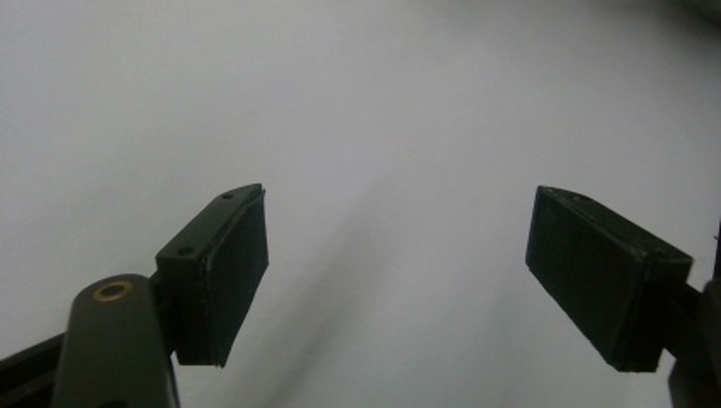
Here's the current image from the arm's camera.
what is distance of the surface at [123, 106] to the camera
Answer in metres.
0.18

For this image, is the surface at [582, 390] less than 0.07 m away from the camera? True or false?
false

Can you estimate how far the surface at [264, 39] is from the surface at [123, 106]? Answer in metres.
0.08

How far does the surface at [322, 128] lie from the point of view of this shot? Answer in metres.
0.19

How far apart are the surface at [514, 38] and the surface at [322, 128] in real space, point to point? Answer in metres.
0.15

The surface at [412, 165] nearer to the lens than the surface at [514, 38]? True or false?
true

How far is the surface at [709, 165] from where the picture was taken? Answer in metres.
0.22

